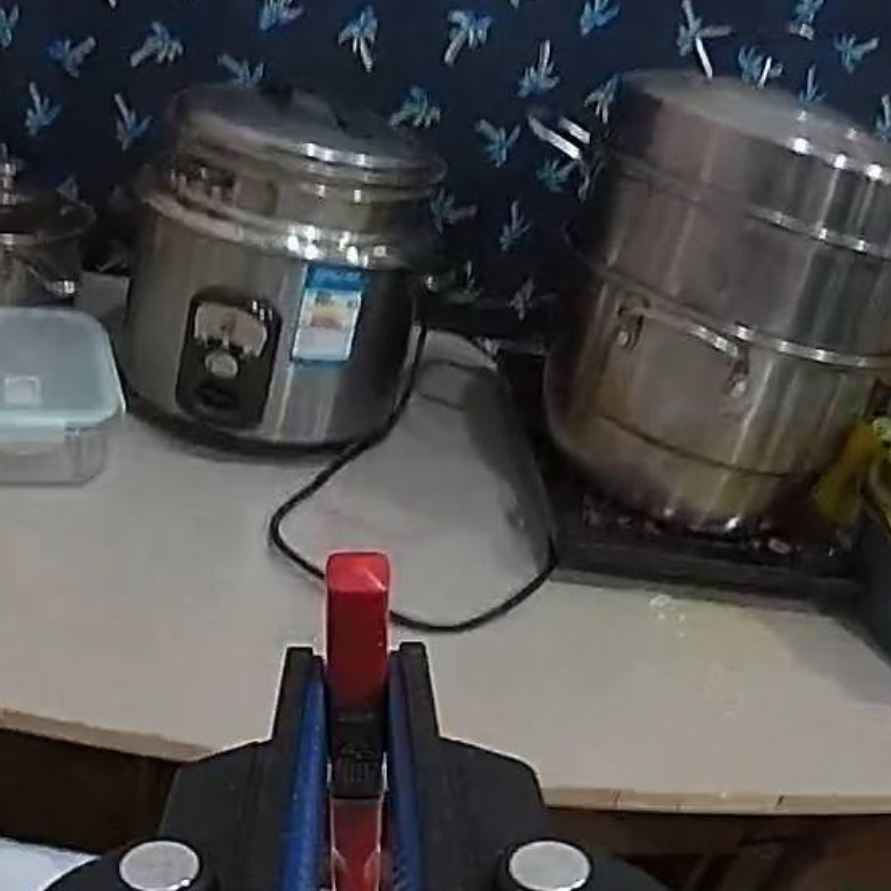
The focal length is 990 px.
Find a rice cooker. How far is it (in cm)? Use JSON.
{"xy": [279, 305], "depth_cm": 71.9}
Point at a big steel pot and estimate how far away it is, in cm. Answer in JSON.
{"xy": [738, 305], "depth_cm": 64.9}
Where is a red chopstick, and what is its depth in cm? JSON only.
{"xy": [358, 788], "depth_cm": 11.8}
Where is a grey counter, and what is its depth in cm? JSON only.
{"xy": [190, 595], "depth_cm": 62.5}
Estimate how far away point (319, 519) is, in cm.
73.4
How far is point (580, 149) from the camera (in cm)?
77.5
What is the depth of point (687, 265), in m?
0.66
